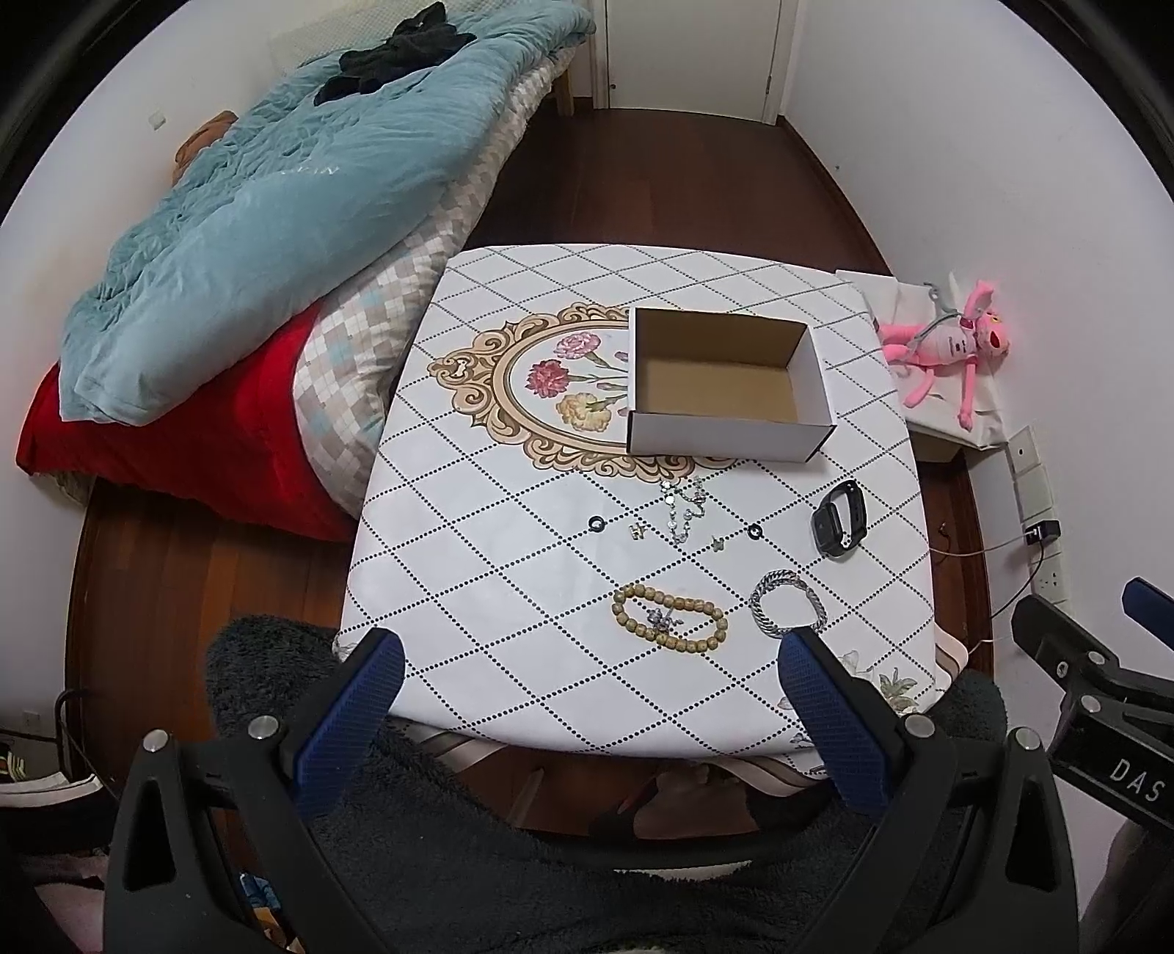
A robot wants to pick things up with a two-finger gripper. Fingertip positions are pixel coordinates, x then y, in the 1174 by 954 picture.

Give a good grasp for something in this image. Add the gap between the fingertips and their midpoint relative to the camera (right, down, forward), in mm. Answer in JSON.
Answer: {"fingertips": [[806, 518], [870, 518]], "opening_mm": 74, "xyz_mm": [232, 18, 374]}

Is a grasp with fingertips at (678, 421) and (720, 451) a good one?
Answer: No

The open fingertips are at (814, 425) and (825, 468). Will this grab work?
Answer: No

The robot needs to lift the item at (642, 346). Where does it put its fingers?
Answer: [[700, 463], [702, 411]]

